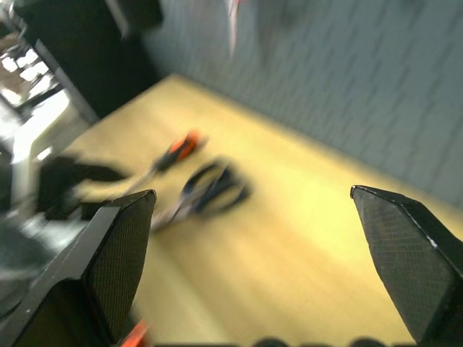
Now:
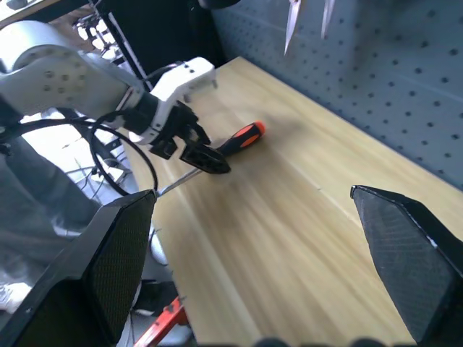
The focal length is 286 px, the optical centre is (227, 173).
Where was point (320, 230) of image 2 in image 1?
[250, 220]
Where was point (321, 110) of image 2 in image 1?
[246, 120]
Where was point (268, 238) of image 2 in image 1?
[206, 233]
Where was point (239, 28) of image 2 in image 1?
[169, 53]
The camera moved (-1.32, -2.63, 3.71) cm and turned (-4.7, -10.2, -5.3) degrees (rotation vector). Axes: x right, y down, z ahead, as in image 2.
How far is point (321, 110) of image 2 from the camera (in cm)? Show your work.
In image 1: (246, 120)
Lens distortion: small
Without the rotation = (246, 120) rotated by (4.7, 10.2, 5.3) degrees = (305, 98)
Shift in x = 305 - 321 = -16 px
Pixels from centre = 305 - 227 = 78 px
Depth = (focal length * move right - pixels from centre * move ahead) / shift = (286 * (-1.32) - 78 * 3.71) / (-16) = (-377.52 - 289.38) / (-16) = -666.9 / (-16) = 41.7 cm
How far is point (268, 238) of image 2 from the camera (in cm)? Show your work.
In image 1: (206, 233)
Lens distortion: small
Without the rotation = (206, 233) rotated by (4.7, 10.2, 5.3) degrees = (253, 209)
Shift in y = 209 - 238 = -29 px
Pixels from centre = 209 - 173 = 36 px
Depth = (focal length * move down - pixels from centre * move ahead) / shift = (286 * (-2.63) - 36 * 3.71) / (-29) = (-752.18 - 133.56) / (-29) = -885.74 / (-29) = 30.5 cm
